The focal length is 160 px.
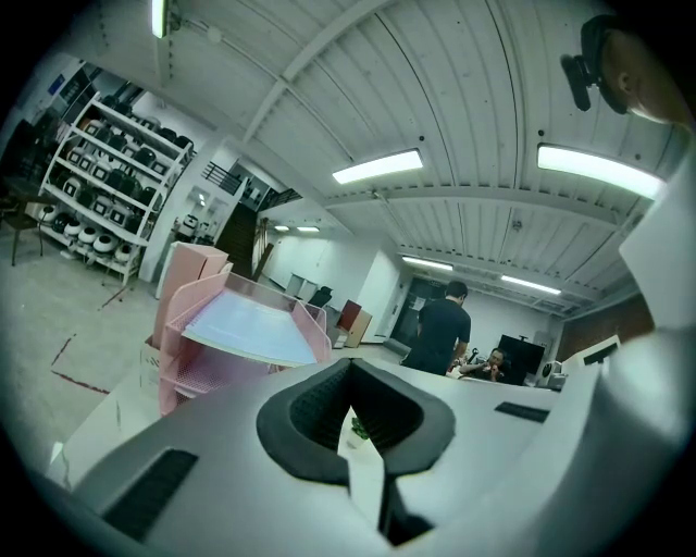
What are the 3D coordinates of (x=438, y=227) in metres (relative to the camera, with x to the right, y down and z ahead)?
(1.633, -0.904, 2.709)

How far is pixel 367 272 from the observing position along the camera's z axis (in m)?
3.70

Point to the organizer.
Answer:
(185, 273)

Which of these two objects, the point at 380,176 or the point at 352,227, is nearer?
the point at 380,176

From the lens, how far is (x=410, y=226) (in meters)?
3.12

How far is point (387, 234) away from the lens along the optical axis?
3854 mm

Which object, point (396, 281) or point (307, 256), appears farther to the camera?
point (307, 256)

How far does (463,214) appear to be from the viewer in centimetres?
208.7

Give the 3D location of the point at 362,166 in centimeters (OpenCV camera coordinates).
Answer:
(15.2, -123.8, 163.2)

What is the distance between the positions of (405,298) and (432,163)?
12.593 feet

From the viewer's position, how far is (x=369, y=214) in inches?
133.70

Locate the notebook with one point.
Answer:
(246, 327)

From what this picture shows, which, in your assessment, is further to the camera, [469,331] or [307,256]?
[307,256]

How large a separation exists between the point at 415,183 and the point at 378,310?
3.08 metres

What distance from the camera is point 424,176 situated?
1.82m

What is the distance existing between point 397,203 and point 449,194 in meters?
1.01

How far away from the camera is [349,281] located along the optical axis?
152.64 inches

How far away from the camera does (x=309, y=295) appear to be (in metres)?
4.17

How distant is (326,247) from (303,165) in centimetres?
246.1
